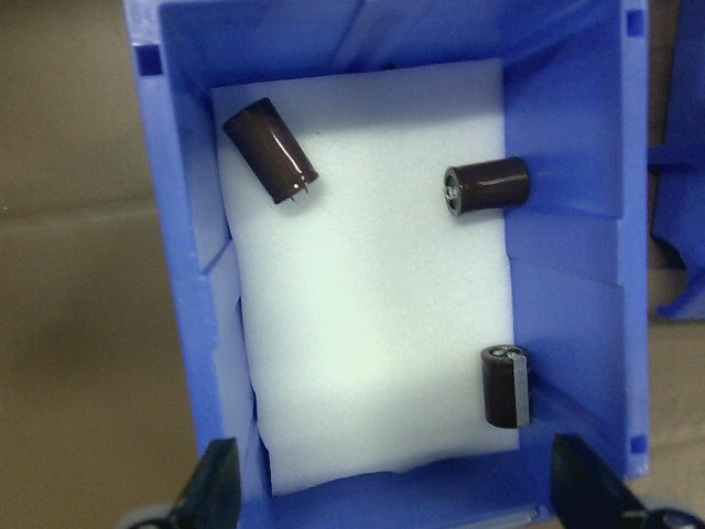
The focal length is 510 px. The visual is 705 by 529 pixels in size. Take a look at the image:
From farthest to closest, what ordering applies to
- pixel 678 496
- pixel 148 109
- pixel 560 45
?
pixel 678 496, pixel 560 45, pixel 148 109

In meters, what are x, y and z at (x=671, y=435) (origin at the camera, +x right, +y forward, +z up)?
(0.253, 0.409, -0.139)

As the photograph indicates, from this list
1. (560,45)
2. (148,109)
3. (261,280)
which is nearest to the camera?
(148,109)

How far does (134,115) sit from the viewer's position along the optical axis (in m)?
0.308

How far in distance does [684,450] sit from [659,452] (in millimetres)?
23

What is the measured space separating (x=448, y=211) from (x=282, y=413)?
16.9 centimetres

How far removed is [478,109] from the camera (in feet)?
1.056

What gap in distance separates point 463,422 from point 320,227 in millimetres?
168

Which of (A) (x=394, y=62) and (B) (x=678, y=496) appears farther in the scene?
(B) (x=678, y=496)

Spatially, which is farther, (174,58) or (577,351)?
(577,351)

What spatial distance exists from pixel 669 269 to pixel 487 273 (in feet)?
0.505

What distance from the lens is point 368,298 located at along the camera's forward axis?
0.328m

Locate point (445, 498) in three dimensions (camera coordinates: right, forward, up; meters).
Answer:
(0.055, 0.316, -0.146)

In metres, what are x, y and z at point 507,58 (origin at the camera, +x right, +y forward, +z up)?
(0.092, 0.312, 0.126)

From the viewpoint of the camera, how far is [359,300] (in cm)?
32.7

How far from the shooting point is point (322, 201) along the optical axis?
313 millimetres

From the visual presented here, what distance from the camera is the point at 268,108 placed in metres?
0.281

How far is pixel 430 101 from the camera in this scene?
31.6 centimetres

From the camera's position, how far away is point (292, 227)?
311mm

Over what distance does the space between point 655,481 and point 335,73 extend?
15.87 inches

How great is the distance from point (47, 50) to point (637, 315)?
1.148 ft

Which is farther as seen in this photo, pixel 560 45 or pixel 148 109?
pixel 560 45

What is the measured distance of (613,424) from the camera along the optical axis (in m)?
0.255
